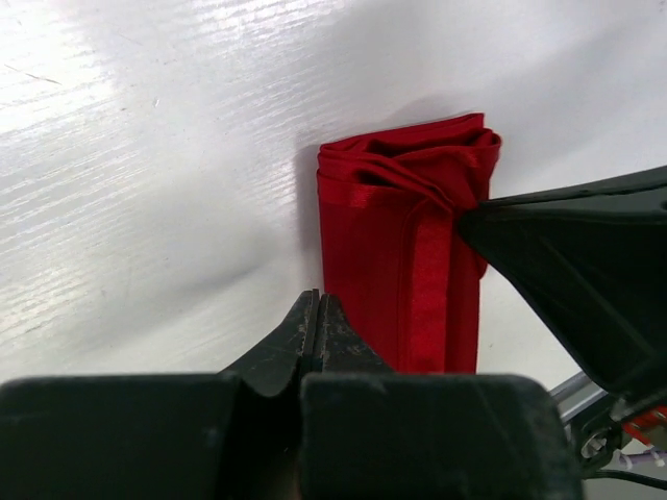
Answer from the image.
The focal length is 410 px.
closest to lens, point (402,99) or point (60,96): point (60,96)
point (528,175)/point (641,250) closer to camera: point (641,250)
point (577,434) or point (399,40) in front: point (399,40)
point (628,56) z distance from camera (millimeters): 208
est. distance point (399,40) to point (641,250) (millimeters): 114
